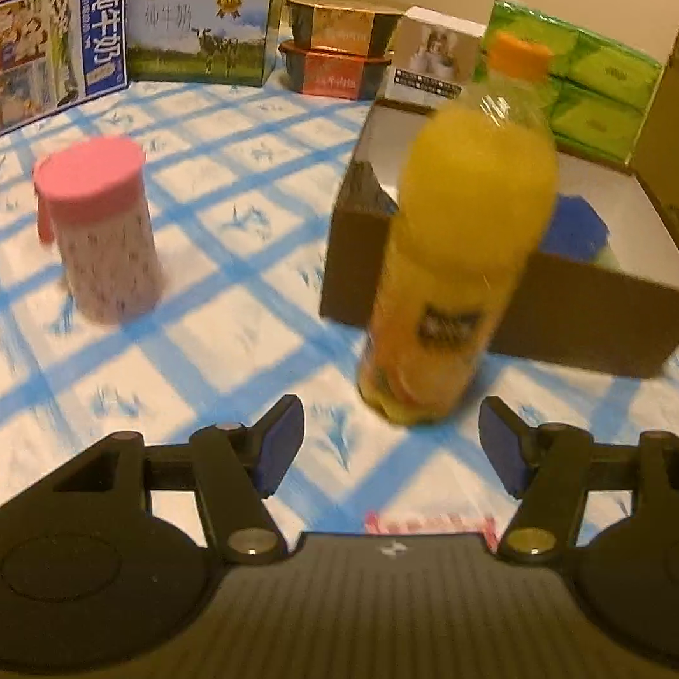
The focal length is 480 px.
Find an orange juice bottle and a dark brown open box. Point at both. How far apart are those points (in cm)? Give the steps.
Orange juice bottle: at (457, 243), depth ≈ 24.6 cm
Dark brown open box: at (597, 320), depth ≈ 37.7 cm
Gap in the image plane ≈ 14.8 cm
Depth gap = 37.7 - 24.6 = 13.1 cm
Distance = sqrt(gap in the image plane^2 + depth gap^2) = sqrt(14.8^2 + 13.1^2) = 19.8 cm
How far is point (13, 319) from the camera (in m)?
0.33
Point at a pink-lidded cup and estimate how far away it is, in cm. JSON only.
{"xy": [100, 230], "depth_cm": 29.9}
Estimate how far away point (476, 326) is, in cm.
28.3
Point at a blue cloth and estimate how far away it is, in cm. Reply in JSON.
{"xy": [578, 224], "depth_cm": 44.1}
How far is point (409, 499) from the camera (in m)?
0.30
